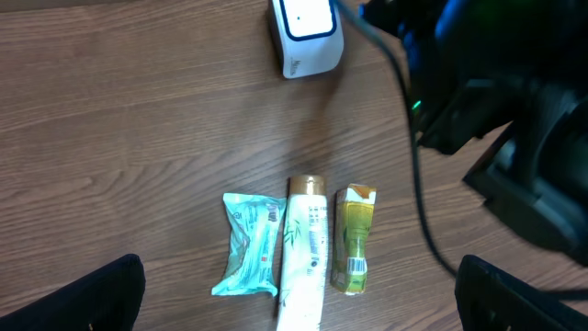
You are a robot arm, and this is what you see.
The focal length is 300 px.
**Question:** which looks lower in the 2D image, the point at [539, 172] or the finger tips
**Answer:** The finger tips are lower in the 2D image.

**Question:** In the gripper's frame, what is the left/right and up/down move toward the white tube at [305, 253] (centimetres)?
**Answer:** It's 1.2 cm right and 18.6 cm down.

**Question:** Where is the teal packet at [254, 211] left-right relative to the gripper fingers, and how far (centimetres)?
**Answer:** Close to 5.3 cm left.

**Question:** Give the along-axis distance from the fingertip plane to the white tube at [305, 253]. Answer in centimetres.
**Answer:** Approximately 21.3 cm.

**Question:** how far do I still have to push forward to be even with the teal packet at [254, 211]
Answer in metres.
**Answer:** Around 0.249 m to go.

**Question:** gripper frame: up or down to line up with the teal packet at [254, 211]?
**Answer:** Shift down.

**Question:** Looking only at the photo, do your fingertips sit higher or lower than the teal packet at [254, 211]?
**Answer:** The fingertips are lower in the photo.

